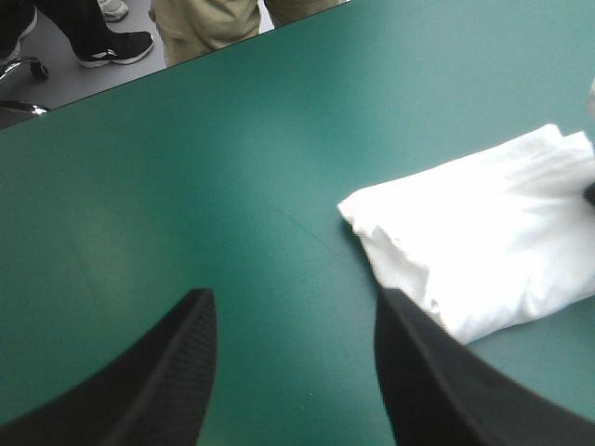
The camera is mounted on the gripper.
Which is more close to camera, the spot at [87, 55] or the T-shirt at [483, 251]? The T-shirt at [483, 251]
